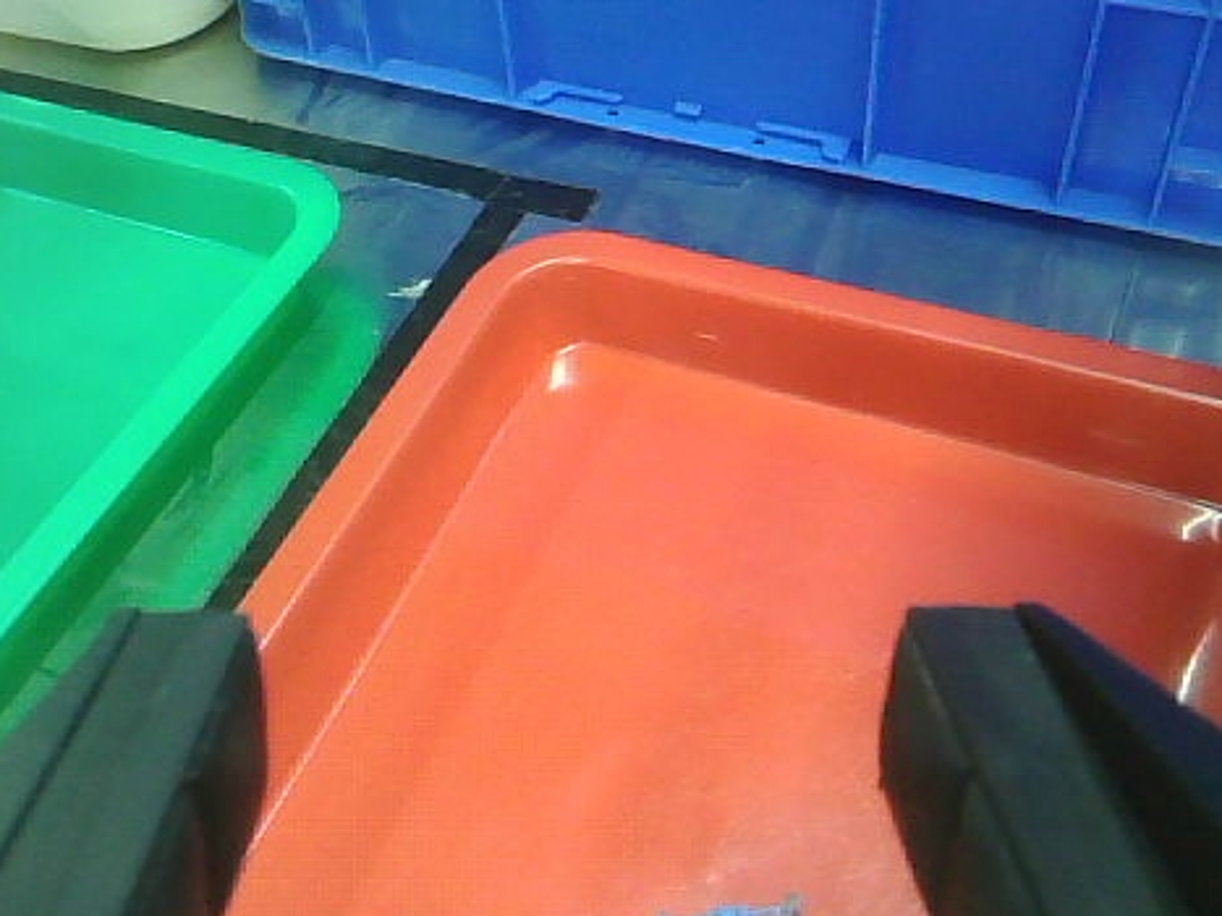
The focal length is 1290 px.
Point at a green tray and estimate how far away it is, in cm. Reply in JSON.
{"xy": [61, 281], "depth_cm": 46.2}
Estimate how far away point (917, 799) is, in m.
0.102
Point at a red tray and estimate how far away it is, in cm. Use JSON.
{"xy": [576, 618], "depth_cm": 34.6}
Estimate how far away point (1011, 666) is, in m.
0.102
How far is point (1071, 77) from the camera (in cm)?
39.9
